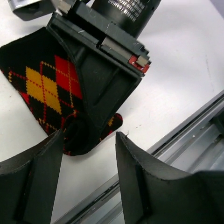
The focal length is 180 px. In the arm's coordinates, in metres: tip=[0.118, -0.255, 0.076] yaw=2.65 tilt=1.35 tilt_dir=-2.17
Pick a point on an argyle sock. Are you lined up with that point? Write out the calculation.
Argyle sock: at (40, 84)
Going straight down, the gripper lands at: (75, 144)
Offset right in the image ≈ -0.040 m
Offset up in the image ≈ 0.066 m
Image right, in the arm's axes = (cos(yaw), sin(yaw)) = (cos(2.65), sin(2.65)) = (-0.882, 0.472)
Image up, in the arm's axes = (-sin(yaw), cos(yaw)) = (-0.472, -0.882)
Move = offset right × image right + offset up × image up = -0.040 × (-0.882, 0.472) + 0.066 × (-0.472, -0.882) = (0.004, -0.077) m
Goal = tip + move = (0.118, -0.255) + (0.004, -0.077) = (0.122, -0.332) m
Length of the move = √(0.004² + (-0.077)²) = 0.077 m
Lined up (within 0.02 m)? 0.077 ≥ 0.02, so no
